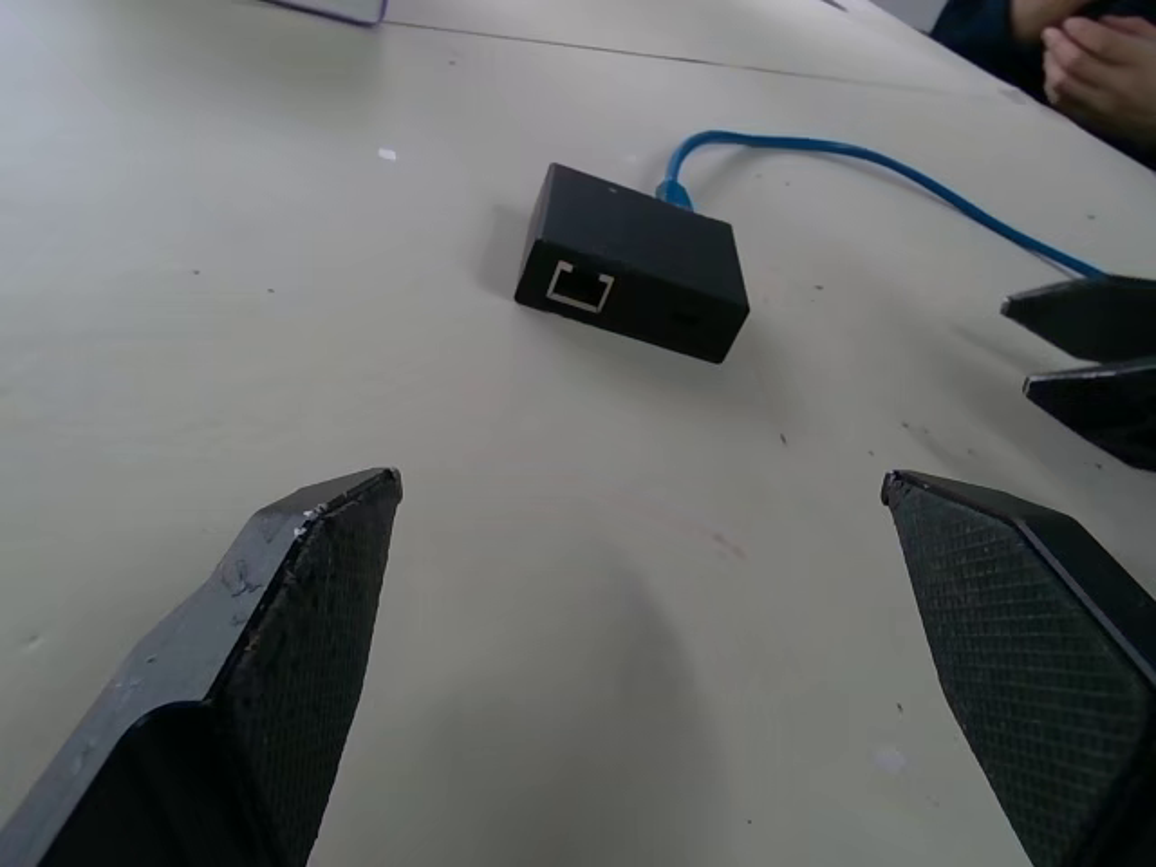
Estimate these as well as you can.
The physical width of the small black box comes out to 5.8 centimetres.
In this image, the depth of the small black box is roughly 17.5 centimetres.
